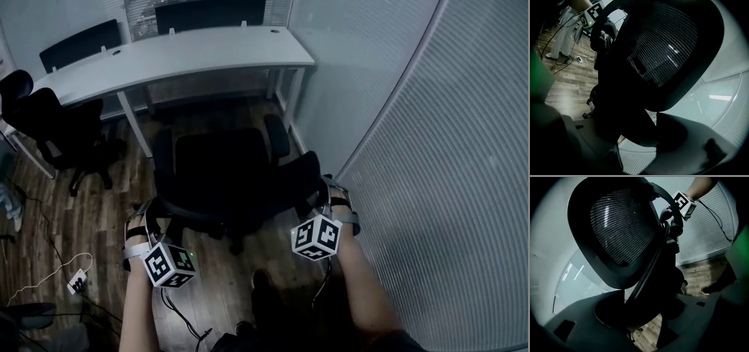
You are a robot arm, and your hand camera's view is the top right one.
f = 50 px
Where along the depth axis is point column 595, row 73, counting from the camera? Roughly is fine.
1.05m.
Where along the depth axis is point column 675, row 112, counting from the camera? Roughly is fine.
0.84m.
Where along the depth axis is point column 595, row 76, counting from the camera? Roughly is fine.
1.03m.
